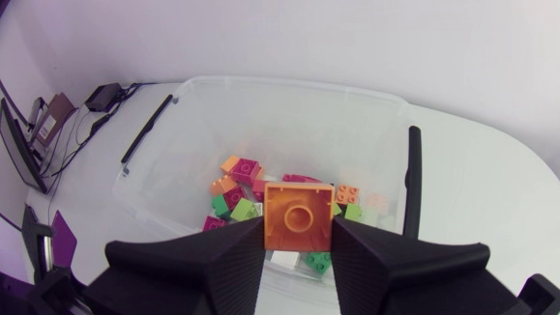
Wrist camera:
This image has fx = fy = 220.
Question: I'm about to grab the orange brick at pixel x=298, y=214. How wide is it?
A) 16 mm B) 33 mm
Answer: B)

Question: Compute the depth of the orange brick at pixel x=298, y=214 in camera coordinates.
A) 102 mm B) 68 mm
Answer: A)

